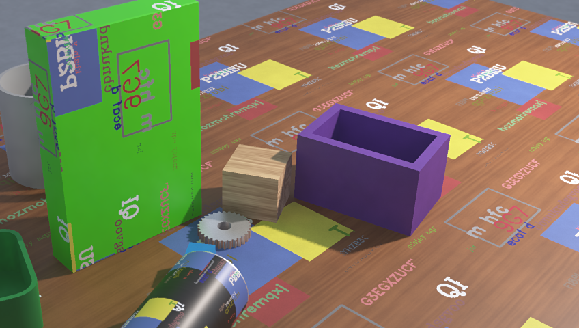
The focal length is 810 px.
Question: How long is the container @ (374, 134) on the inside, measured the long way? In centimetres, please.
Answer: 9 cm

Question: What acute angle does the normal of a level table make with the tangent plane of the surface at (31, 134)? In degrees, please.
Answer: 0 degrees

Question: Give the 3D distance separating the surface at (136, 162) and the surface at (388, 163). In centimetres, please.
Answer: 19 cm

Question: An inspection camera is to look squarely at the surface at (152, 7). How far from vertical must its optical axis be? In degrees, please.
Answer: 0 degrees

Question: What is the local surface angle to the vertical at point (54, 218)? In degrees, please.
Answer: 0 degrees

